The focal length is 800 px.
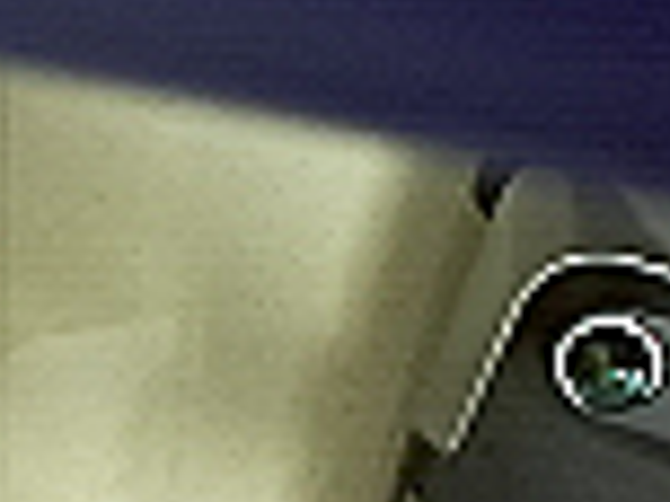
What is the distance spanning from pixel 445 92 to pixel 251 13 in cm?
1.9

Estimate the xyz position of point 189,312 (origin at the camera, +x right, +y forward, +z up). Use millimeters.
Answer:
(-134, 775, -58)

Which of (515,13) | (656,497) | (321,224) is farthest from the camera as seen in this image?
(321,224)

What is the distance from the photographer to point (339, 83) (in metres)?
0.08

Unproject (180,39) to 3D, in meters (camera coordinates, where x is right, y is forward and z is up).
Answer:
(-0.014, 0.077, 0.020)

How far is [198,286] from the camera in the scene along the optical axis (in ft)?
2.50

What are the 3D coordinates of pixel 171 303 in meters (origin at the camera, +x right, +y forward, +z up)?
(-0.151, 0.779, -0.049)

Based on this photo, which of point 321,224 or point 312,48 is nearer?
point 312,48

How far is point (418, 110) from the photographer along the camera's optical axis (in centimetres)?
7.6

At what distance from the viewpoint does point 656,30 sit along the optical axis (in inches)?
2.57

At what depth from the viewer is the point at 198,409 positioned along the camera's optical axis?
82.1 centimetres

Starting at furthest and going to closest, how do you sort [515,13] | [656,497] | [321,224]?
1. [321,224]
2. [656,497]
3. [515,13]

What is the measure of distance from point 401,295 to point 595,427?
0.31 meters

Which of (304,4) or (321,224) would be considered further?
(321,224)

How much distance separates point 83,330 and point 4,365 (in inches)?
4.35

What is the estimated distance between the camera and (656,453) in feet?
1.31

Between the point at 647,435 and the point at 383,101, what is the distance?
0.37 metres

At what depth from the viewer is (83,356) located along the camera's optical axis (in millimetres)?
848

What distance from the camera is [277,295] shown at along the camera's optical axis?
73.4 cm

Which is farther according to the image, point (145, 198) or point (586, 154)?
point (145, 198)

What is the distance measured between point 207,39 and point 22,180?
77.1 cm

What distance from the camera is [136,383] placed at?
32.92 inches

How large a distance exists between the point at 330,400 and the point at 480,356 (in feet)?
1.21
